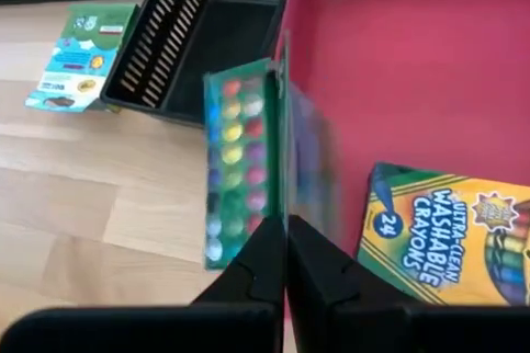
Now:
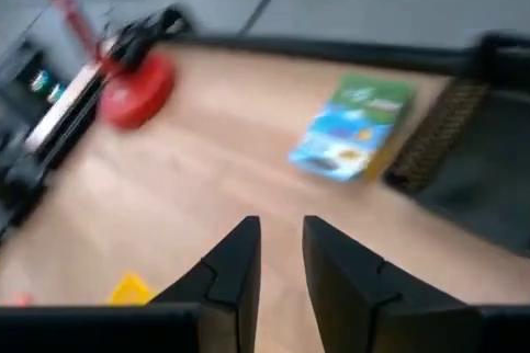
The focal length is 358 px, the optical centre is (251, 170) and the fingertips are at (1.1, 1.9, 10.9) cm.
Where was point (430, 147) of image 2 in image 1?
[157, 59]
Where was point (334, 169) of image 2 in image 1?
[73, 103]
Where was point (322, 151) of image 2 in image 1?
[60, 89]
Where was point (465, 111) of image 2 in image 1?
[183, 18]
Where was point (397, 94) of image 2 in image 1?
[121, 17]
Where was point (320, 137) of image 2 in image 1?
[57, 74]
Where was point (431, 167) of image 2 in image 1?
[164, 77]
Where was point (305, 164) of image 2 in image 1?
[45, 106]
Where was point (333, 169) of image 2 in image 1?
[72, 104]
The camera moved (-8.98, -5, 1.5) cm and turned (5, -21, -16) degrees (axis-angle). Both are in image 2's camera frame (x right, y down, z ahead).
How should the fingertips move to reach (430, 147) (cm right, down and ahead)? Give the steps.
Same point in image 1: (157, 59)
Lens distortion: small
With the camera's turn undone = (157, 59) rotated by (-5, 21, 16) degrees = (318, 91)
Disparity in x = 318 - 430 = -112 px
Pixels from centre = 318 - 251 = 67 px
Depth = (focal length * move right - pixels from centre * move ahead) / disparity = (358 * (-8.98) - 67 * 1.5) / (-112) = (-3214.84 - 100.5) / (-112) = -3315.34 / (-112) = 29.6 cm
Right of the camera = (x - centre x) * depth / focal length = (430 - 251) * 29.6 / 358 = 14.8 cm
Down from the camera = (y - centre y) * depth / focal length = (147 - 170) * 29.6 / 358 = -1.9 cm
From the fingertips = (right, down, depth) - fingertips = (14.8, -1.9, 29.6) - (1.1, 1.9, 10.9) = (13.7, -3.8, 18.7) cm
Between the fingers? no
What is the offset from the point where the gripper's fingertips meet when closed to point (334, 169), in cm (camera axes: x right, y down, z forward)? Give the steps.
Same point in image 1: (73, 103)
Lens distortion: small
With the camera's turn undone = (73, 103) rotated by (-5, 21, 16) degrees = (235, 115)
Disparity in x = 235 - 334 = -99 px
Pixels from centre = 235 - 251 = -16 px
Depth = (focal length * move right - pixels from centre * move ahead) / disparity = (358 * (-8.98) - (-16) * 1.5) / (-99) = (-3214.84 - (-24)) / (-99) = -3190.84 / (-99) = 32.2 cm
Right of the camera = (x - centre x) * depth / focal length = (334 - 251) * 32.2 / 358 = 7.5 cm
Down from the camera = (y - centre y) * depth / focal length = (169 - 170) * 32.2 / 358 = -0.1 cm
From the fingertips = (right, down, depth) - fingertips = (7.5, -0.1, 32.2) - (1.1, 1.9, 10.9) = (6.4, -2.0, 21.3) cm
Between the fingers? no
